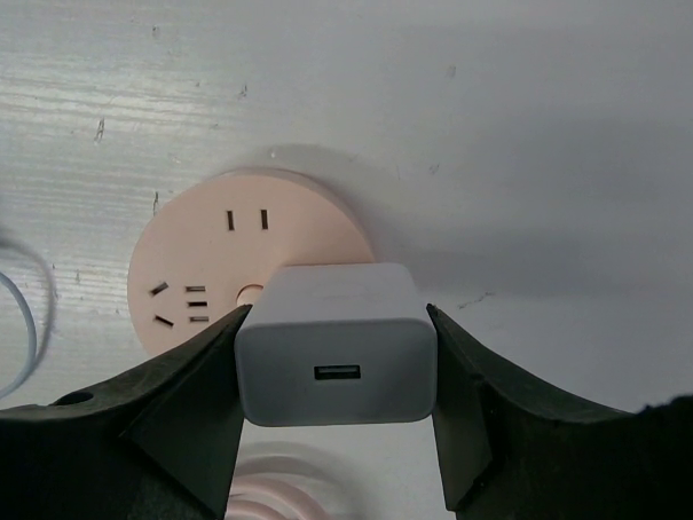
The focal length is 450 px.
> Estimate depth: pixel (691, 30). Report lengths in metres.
Roughly 0.180 m from the viewpoint.
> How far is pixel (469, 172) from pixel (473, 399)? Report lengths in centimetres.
Approximately 13.2 cm.
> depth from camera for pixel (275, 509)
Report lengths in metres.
Looks like 0.222 m.
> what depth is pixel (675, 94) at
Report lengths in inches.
7.3 in, roughly.
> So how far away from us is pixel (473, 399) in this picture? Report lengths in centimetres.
Estimated at 8.1 cm.
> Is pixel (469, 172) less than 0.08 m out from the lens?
No
